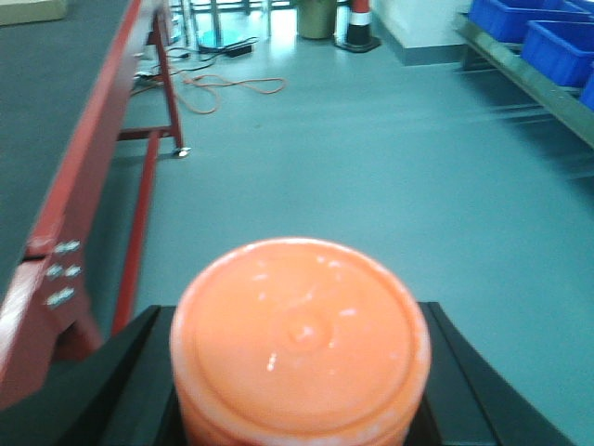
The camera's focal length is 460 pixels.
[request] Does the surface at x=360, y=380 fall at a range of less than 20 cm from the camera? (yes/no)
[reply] Yes
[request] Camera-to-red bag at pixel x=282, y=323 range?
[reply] Not in the image
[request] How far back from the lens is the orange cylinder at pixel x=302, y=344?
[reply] About 9 cm
